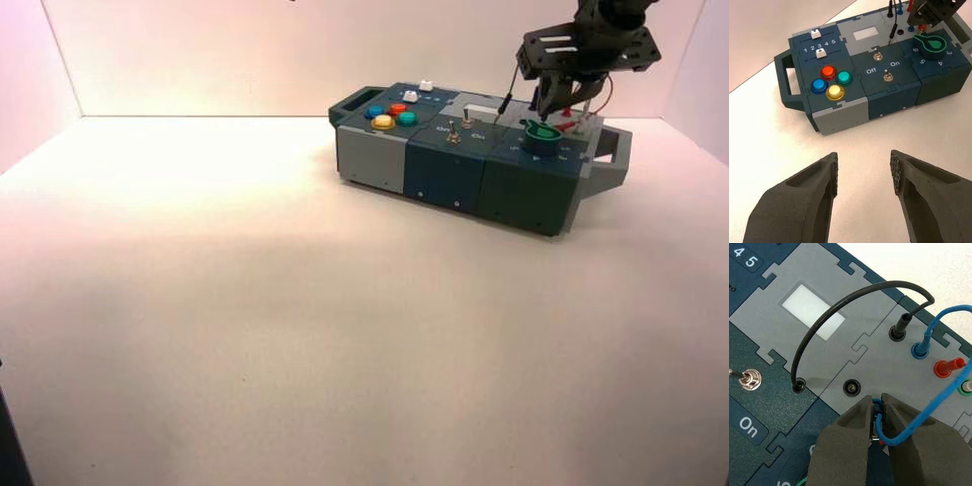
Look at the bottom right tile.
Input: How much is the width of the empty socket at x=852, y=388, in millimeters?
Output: Approximately 14mm.
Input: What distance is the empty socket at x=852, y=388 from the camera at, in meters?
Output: 0.165m, roughly.
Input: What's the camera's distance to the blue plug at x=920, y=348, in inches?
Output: About 6.3in from the camera.
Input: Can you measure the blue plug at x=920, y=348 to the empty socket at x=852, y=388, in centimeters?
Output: My estimate is 5.9cm.
